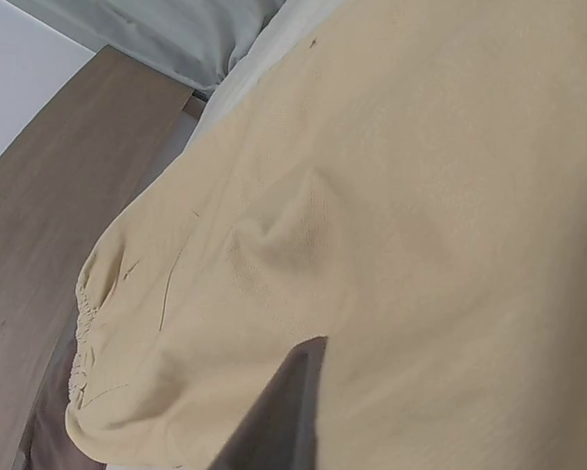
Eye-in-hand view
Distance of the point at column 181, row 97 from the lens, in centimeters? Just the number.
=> 125.9
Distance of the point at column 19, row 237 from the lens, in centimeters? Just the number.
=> 83.5
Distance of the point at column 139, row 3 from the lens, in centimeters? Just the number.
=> 104.5
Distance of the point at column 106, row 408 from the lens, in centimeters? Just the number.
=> 20.2
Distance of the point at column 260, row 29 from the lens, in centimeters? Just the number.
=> 104.2
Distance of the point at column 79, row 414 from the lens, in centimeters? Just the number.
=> 23.1
